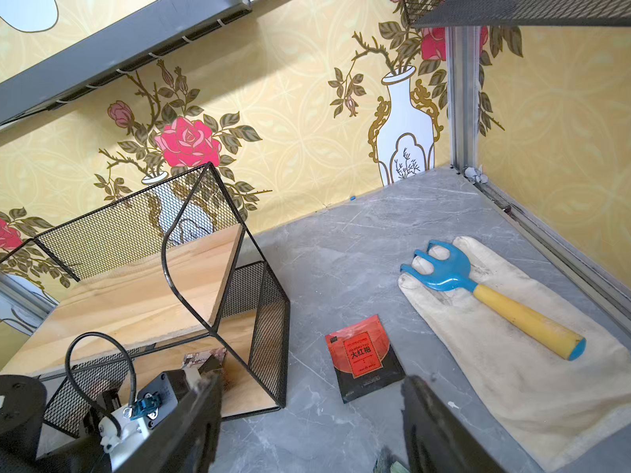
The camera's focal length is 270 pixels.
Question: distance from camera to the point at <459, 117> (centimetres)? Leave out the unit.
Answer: 56.3

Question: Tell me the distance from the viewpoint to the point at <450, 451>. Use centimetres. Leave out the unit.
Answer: 6.8

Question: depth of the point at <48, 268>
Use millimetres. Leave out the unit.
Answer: 684

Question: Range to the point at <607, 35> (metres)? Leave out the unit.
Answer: 0.294

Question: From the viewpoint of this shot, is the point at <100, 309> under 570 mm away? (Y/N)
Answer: Y.

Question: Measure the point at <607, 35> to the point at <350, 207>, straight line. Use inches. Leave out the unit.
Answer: 16.0

